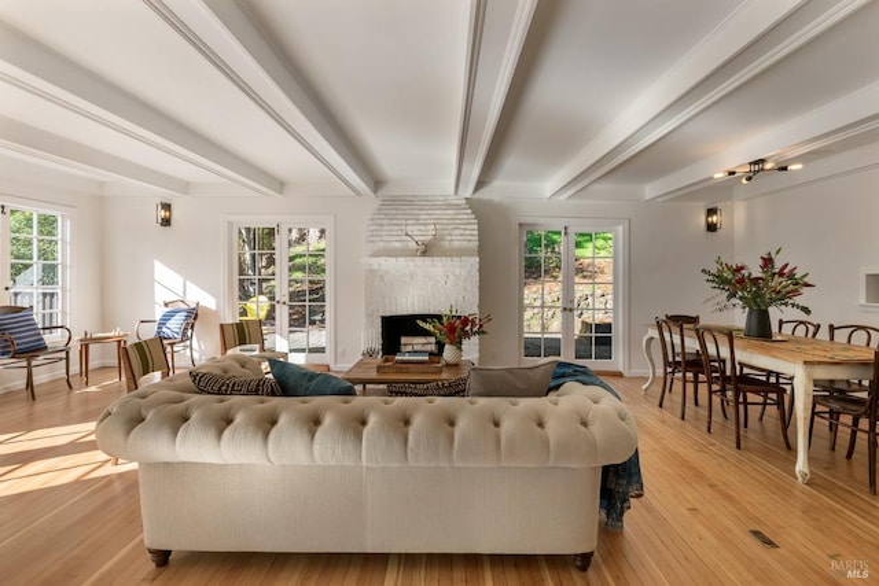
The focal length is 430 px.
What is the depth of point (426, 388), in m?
2.098
